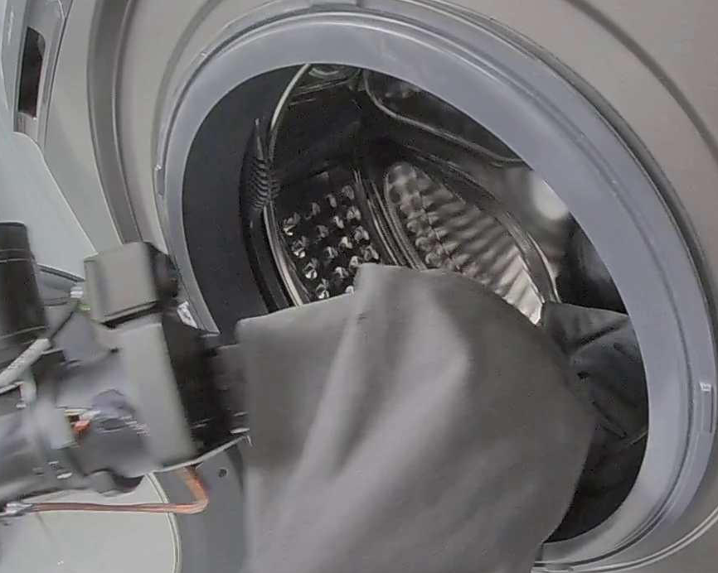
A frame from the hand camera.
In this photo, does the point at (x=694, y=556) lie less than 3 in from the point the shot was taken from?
No
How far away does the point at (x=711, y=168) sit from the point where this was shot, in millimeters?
82 mm
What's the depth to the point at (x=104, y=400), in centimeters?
16.1 cm
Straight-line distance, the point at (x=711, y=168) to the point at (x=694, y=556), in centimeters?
16.6 cm
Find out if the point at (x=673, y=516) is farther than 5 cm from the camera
Yes
